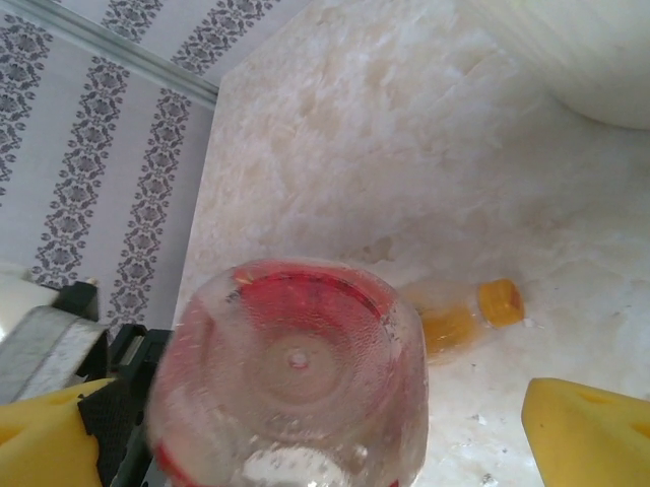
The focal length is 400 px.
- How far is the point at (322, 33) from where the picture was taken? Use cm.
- It's 58.1 cm away.
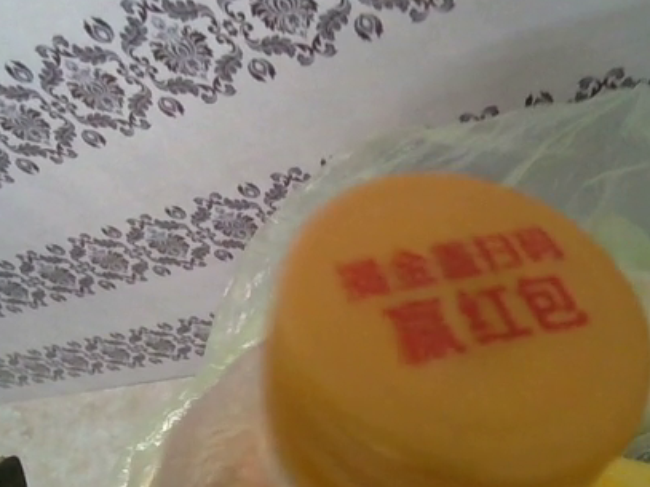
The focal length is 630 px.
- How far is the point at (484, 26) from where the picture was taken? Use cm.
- It's 28.8 cm away.
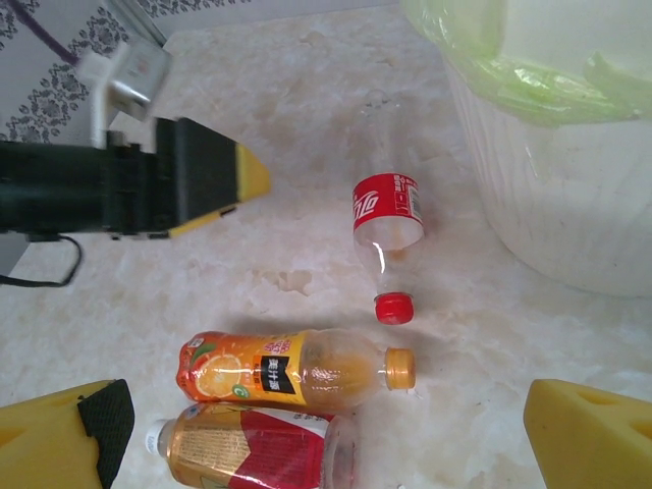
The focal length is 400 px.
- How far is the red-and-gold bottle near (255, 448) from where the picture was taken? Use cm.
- It's 28.6 cm away.
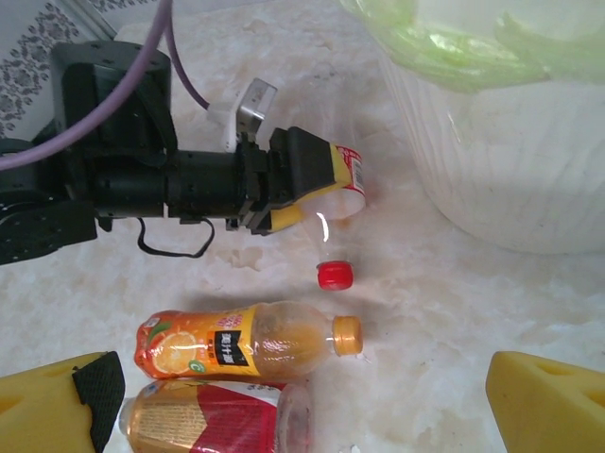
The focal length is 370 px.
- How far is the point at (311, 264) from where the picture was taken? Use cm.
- It's 37.2 cm away.
